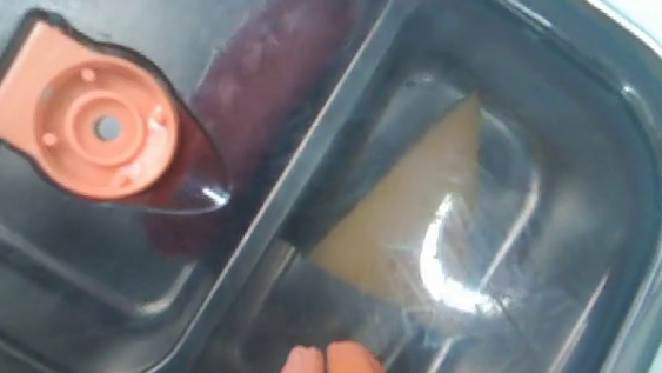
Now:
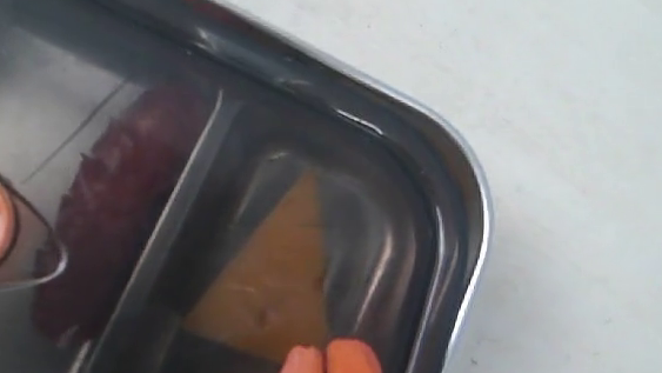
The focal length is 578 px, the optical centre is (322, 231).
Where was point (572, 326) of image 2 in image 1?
out of view
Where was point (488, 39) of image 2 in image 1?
out of view
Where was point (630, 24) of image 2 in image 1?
out of view
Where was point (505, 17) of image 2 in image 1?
out of view
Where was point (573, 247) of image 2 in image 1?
out of view
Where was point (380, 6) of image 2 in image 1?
out of view
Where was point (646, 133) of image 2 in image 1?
out of view
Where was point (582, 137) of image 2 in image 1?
out of view
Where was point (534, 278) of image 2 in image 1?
out of view
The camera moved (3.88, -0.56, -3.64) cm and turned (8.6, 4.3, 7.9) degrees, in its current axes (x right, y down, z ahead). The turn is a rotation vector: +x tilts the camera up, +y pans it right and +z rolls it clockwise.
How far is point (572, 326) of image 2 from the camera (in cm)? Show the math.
Match in image 1: out of view, so can't triangulate
Depth ≈ 23.3 cm
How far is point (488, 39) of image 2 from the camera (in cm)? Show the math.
Match in image 1: out of view, so can't triangulate
Depth ≈ 23.9 cm
